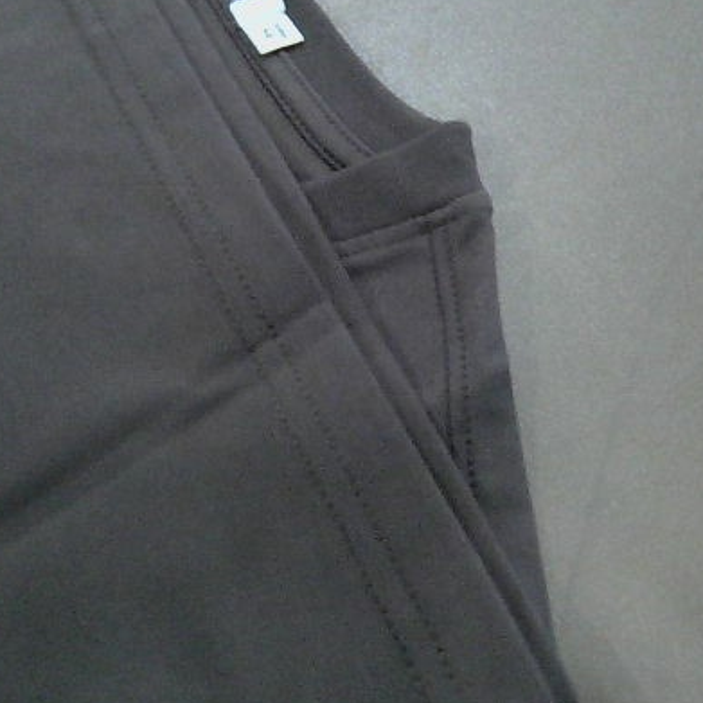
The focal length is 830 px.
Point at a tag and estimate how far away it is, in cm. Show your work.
Position in the image: (259, 11)
Endpoints: (245, 32), (285, 11)
Size in the image = √((285 - 245)² + (32 - 11)²) = 45 px
Physical size ≈ 1.2 cm
Distance = focal length × physical size / size in the image = 830 × 1.2 / 45 = 22.1 cm
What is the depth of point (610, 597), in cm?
15.8
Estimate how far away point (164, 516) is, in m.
0.170
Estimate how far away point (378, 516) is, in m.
0.166
